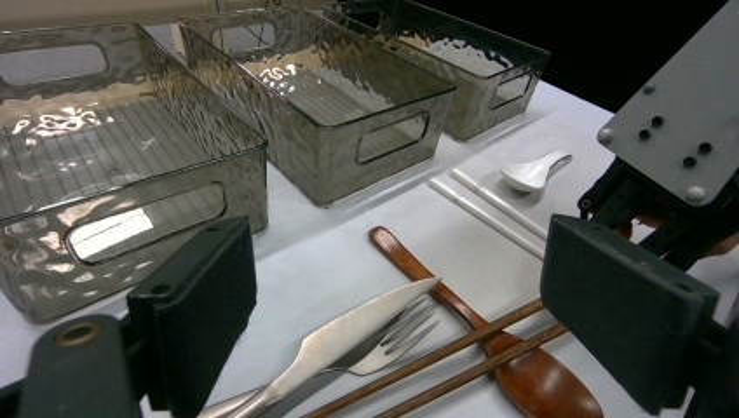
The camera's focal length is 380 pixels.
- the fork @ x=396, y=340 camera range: 23.1 centimetres
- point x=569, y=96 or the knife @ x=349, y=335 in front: The knife @ x=349, y=335
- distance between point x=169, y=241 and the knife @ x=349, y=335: 12.5 centimetres
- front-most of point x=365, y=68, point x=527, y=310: Point x=527, y=310
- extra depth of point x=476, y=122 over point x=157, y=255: 18.1 centimetres
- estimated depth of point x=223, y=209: 24.9 centimetres
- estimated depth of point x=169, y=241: 23.3 centimetres
